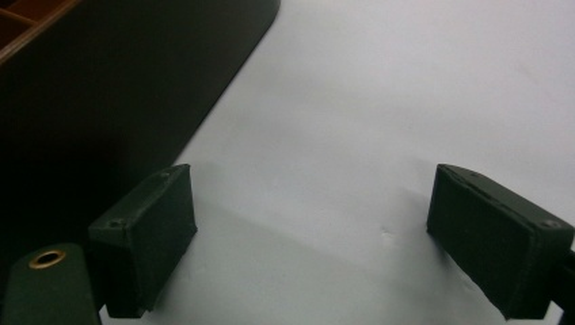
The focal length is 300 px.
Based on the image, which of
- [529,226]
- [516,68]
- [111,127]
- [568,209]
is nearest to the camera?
[529,226]

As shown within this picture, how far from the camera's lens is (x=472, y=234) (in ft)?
0.255

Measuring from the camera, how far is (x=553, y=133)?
0.140 metres

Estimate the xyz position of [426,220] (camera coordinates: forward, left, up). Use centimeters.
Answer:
(12.1, -5.8, -2.4)

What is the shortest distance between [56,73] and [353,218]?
111mm

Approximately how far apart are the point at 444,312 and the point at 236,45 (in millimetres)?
154

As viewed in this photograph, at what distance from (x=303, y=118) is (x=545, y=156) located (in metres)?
0.113

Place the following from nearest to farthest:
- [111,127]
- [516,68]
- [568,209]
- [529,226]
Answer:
1. [529,226]
2. [111,127]
3. [568,209]
4. [516,68]

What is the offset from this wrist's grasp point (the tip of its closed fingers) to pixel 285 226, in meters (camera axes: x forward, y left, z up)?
(0.011, 0.009, -0.020)

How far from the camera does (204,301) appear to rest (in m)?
0.110

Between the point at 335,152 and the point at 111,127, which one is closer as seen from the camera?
the point at 111,127

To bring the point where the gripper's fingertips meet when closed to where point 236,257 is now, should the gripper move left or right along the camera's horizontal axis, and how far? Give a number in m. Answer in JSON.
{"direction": "left", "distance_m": 0.029}

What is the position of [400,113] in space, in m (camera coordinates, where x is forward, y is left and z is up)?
(0.149, -0.058, 0.025)

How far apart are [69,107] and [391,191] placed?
121 millimetres

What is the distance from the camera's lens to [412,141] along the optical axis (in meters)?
0.141

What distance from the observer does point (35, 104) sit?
0.250 feet

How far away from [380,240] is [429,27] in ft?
0.456

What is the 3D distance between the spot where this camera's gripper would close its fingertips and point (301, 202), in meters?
0.019

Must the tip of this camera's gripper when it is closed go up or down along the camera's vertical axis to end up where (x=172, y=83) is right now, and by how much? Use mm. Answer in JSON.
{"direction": "up", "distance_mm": 39}

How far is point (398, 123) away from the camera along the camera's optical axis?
146mm

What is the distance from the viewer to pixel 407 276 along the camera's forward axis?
0.112m

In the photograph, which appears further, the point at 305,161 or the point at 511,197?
the point at 305,161

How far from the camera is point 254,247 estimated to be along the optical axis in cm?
11.9

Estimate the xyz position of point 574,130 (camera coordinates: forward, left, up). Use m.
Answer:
(0.140, -0.138, 0.015)

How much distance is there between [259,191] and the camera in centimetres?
13.1

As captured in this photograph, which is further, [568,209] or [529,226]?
[568,209]

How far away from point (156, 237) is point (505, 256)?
82 millimetres
